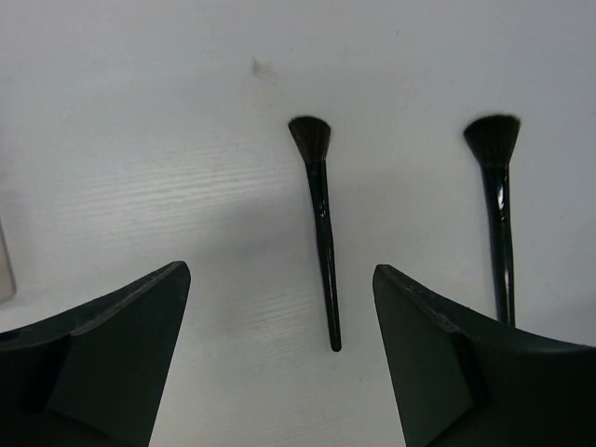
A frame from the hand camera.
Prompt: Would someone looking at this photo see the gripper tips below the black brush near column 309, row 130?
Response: Yes.

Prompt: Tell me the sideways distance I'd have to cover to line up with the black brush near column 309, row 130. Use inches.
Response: Right 0.6in.

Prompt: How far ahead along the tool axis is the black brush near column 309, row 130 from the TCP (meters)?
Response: 0.132m.

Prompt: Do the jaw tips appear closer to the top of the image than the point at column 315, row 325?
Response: Yes.

